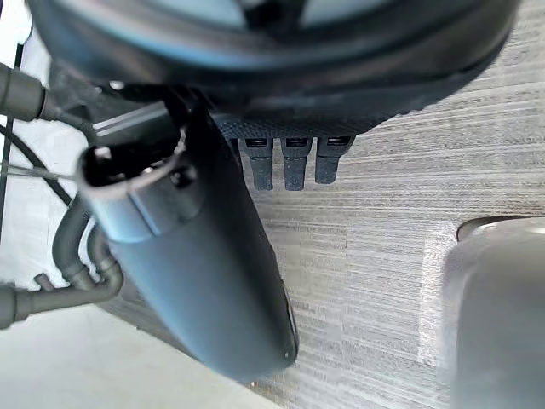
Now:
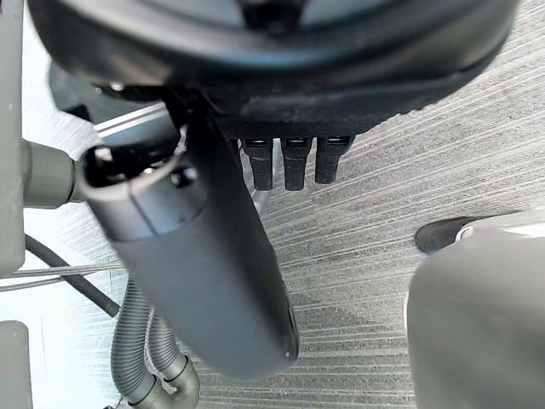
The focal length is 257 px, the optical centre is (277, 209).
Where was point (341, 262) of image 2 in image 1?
[275, 230]
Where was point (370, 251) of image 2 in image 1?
[299, 229]
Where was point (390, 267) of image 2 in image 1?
[308, 246]
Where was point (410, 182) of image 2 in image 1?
[346, 182]
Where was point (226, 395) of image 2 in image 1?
hidden
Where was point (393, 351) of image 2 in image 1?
hidden
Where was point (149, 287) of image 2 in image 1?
on the gripper
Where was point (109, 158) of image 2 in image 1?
on the gripper
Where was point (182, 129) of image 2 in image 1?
on the gripper
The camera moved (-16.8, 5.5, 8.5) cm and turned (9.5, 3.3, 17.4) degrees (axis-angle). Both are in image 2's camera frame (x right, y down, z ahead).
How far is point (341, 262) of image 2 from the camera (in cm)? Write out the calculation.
In image 1: (275, 230)
Lens distortion: small
Corrected for the turn = (275, 230) rotated by (-9.5, -3.3, -17.4) degrees = (273, 275)
Parallax in x = 273 - 341 = -68 px
Pixels from centre = 273 - 277 = -4 px
Depth = (focal length * move right - pixels from centre * move ahead) / parallax = (257 * (-16.8) - (-4) * 8.5) / (-68) = (-4317.6 - (-34)) / (-68) = -4283.6 / (-68) = 63.0 cm
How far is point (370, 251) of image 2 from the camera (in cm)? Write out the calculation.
In image 1: (299, 229)
Lens distortion: small
Corrected for the turn = (299, 229) rotated by (-9.5, -3.3, -17.4) degrees = (296, 267)
Parallax in x = 296 - 370 = -74 px
Pixels from centre = 296 - 277 = 19 px
Depth = (focal length * move right - pixels from centre * move ahead) / parallax = (257 * (-16.8) - 19 * 8.5) / (-74) = (-4317.6 - 161.5) / (-74) = -4479.1 / (-74) = 60.5 cm
